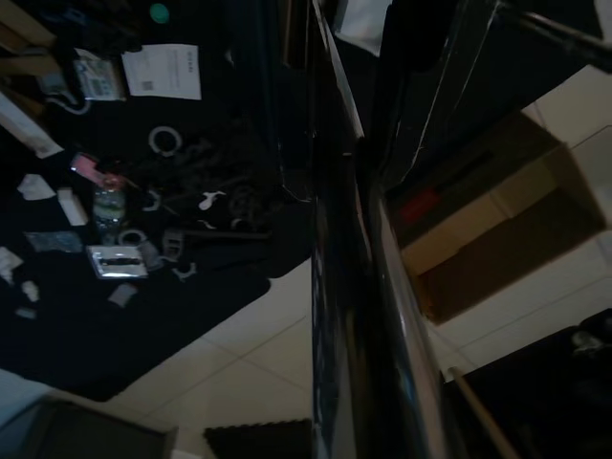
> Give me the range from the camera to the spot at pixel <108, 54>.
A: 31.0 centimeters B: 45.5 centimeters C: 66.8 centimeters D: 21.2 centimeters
C
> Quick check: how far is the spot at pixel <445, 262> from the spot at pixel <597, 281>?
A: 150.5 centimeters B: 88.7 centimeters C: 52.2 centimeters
C
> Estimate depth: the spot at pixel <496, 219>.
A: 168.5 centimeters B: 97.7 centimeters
B
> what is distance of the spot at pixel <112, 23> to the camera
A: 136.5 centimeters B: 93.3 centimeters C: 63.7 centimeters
C
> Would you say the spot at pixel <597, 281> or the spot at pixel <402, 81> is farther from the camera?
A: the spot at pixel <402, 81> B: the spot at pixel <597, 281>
B
